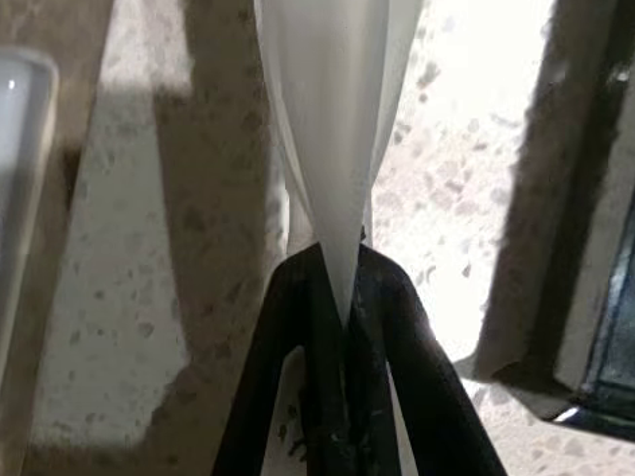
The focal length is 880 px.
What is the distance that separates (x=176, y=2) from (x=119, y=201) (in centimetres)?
4.6

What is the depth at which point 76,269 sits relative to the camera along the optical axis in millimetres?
193

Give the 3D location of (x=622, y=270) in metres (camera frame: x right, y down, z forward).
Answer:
(0.053, 0.006, 0.156)

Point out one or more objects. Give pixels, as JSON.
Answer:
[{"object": "long translucent packet", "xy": [346, 27]}]

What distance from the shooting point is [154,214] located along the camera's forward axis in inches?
7.64

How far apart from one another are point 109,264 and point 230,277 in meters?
0.027

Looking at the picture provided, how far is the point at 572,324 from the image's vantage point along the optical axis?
0.175 m

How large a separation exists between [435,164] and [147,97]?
66 millimetres

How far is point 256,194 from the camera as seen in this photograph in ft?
0.642

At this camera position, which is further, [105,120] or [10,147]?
[10,147]

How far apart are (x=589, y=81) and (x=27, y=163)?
0.960 feet

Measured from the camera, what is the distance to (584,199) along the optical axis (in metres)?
0.193

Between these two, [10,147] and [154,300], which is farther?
[10,147]

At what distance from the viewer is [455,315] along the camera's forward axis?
19.6 cm

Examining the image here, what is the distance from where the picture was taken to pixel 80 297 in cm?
19.2

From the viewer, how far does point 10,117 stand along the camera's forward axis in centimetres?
41.8

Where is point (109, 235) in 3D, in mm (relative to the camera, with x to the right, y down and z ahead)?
(-47, 0, 193)
